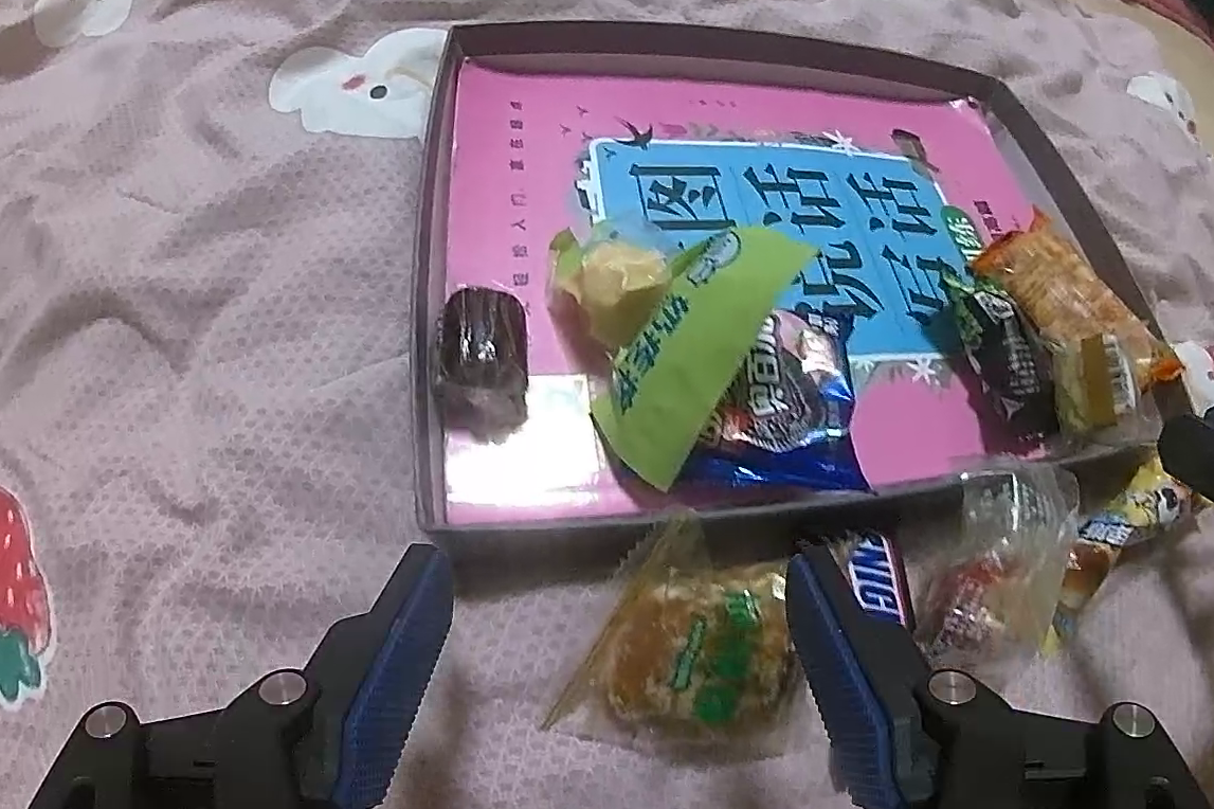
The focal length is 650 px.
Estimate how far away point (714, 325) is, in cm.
17.0
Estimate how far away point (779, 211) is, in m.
0.256
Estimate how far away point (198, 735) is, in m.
0.064
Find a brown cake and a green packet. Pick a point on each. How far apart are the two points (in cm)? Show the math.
Brown cake: at (483, 348), depth ≈ 17.9 cm
Green packet: at (692, 354), depth ≈ 17.2 cm
Gap across the image ≈ 5.8 cm
Depth gap = 17.9 − 17.2 = 0.7 cm
Distance = √(gap across the image² + depth gap²) = √(5.8² + 0.7²) = 5.8 cm
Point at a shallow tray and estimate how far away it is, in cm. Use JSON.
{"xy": [424, 322], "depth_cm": 18.5}
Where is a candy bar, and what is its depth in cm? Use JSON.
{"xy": [883, 581], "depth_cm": 17.2}
